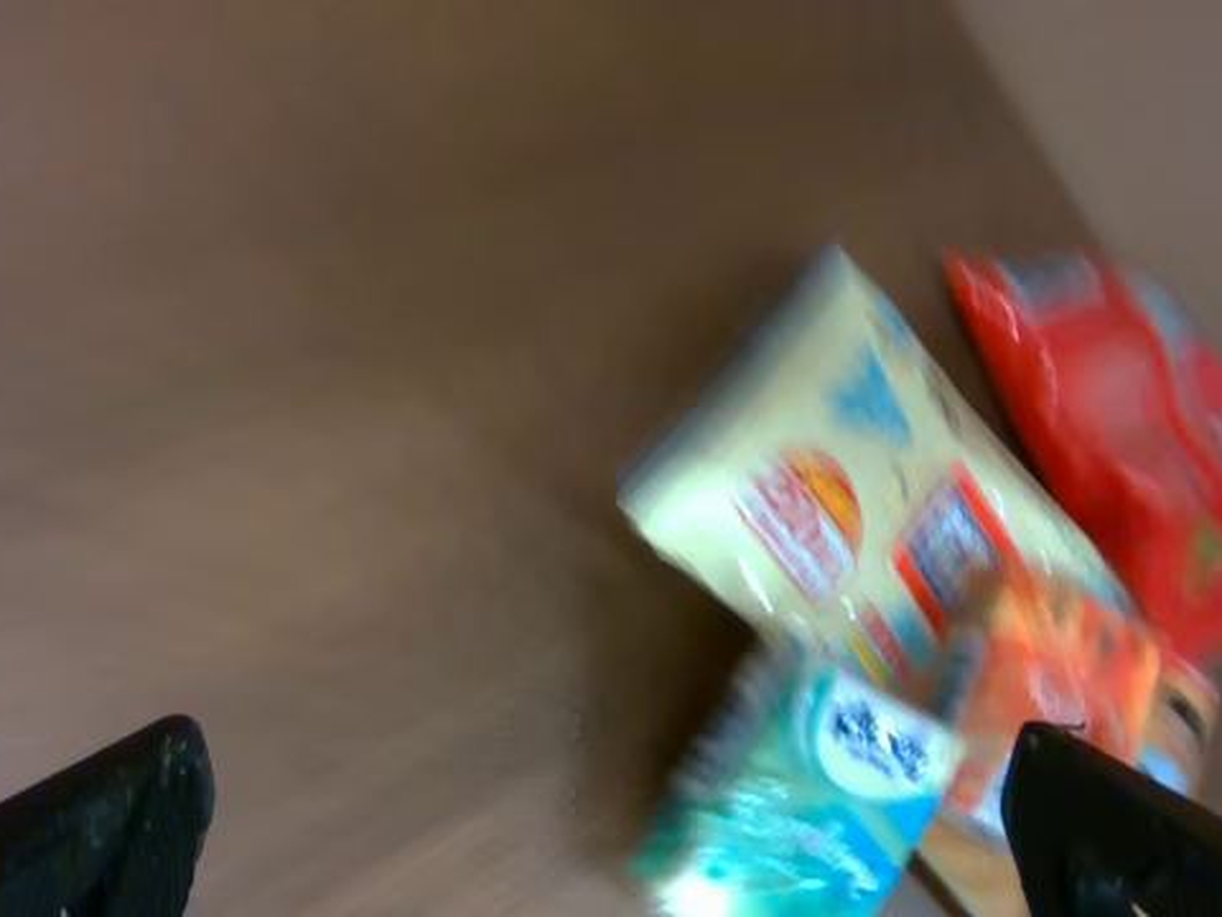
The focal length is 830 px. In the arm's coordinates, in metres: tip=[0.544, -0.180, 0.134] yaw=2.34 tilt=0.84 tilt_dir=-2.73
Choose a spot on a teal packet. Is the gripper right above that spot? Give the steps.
Teal packet: pixel (800, 811)
Spot straight below the gripper: (424, 756)
Offset right in the image ≈ 0.084 m
Offset up in the image ≈ -0.013 m
Image right, in the arm's axes = (cos(yaw), sin(yaw)) = (cos(2.34), sin(2.34)) = (-0.696, 0.718)
Image up, in the arm's axes = (-sin(yaw), cos(yaw)) = (-0.718, -0.696)
Move = offset right * image right + offset up * image up = 0.084 * (-0.696, 0.718) + (-0.013) * (-0.718, -0.696) = (-0.049, 0.069) m
New position = tip + move = (0.544, -0.180) + (-0.049, 0.069) = (0.495, -0.111) m
Distance to move = sqrt((-0.049)^2 + 0.069^2) = 0.085 m
Lined up (within 0.02 m)? 0.085 >= 0.02, so no
